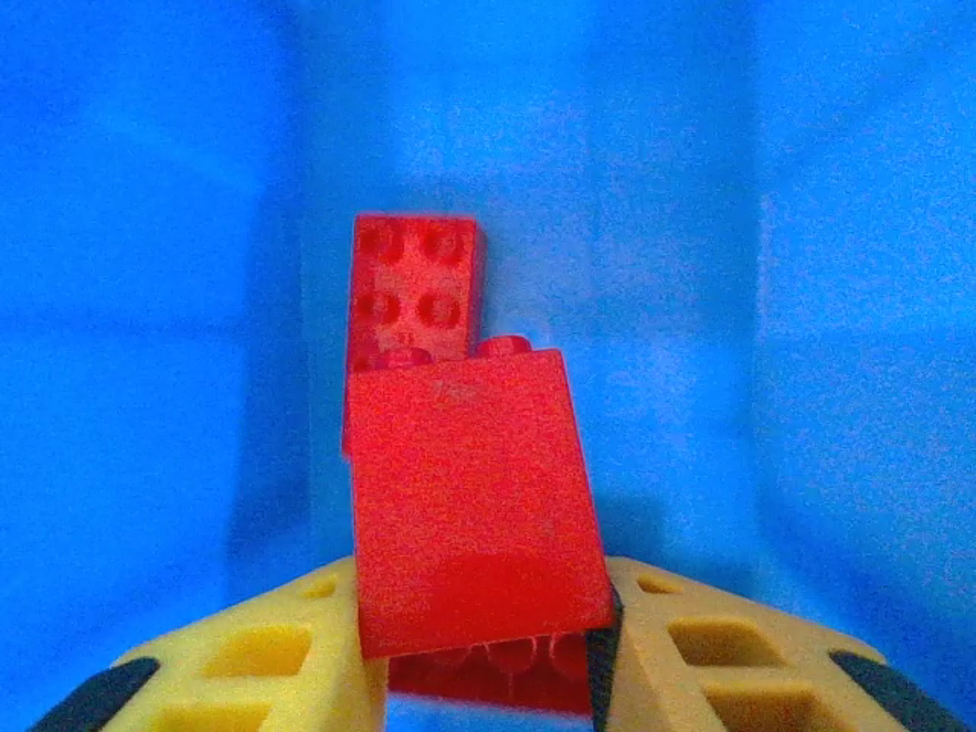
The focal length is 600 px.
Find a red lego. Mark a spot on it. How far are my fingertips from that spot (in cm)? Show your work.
Where the fingertips would meet: pixel (490, 593), depth ≈ 9.3 cm
Red lego: pixel (479, 549), depth ≈ 7.6 cm
Ahead = object depth − fingertip depth = 7.6 − 9.3 = -1.7 cm
Right of the fingertips ≈ -0.2 cm
Down from the fingertips ≈ -1.2 cm
Distance = √(ahead² + right² + down²) = √((-1.7)² + (-0.2)² + (-1.2)²) = 2.1 cm
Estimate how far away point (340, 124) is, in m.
0.174
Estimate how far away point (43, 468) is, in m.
0.091
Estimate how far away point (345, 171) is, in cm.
17.4
